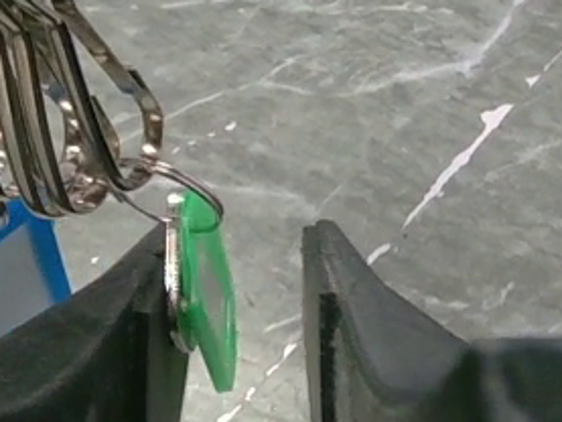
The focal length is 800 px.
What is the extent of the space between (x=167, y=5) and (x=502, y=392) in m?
0.45

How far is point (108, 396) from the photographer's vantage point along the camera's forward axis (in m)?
0.08

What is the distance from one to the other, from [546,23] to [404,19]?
0.08m

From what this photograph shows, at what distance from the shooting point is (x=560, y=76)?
428 millimetres

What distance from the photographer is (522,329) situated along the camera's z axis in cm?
34.1

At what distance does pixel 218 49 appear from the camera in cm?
43.5

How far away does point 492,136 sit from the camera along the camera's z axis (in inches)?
15.82

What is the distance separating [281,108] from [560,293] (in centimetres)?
16.2

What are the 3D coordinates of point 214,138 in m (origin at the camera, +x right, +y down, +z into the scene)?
(-0.033, -0.036, 0.398)

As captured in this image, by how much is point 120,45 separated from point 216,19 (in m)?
0.06

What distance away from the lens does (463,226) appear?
0.37 metres

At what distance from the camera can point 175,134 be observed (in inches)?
15.71

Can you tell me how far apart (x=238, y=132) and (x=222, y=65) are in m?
0.05

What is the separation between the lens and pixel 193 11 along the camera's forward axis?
45.3 centimetres

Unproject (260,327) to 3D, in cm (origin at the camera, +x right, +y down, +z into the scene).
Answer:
(-0.9, 4.8, 33.9)

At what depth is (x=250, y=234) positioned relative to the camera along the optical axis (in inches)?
14.40

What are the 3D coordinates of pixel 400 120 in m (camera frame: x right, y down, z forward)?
(0.061, -0.047, 0.407)
